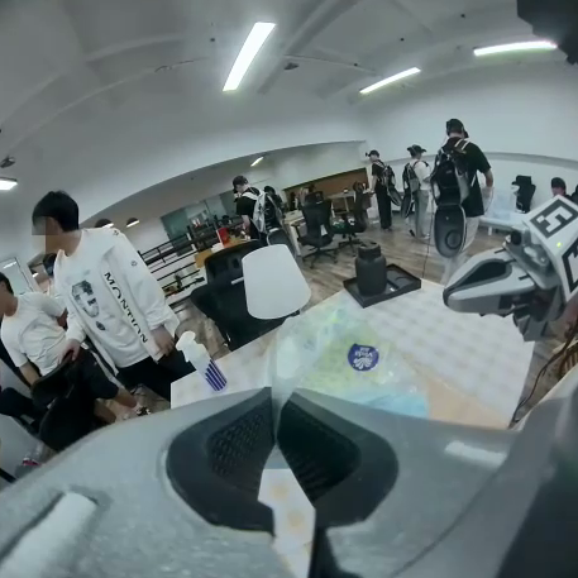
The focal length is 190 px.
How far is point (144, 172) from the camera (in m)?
2.402
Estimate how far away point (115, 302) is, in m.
0.765
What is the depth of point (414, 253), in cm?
263.3
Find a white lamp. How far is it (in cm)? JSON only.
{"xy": [277, 290], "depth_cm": 53.9}
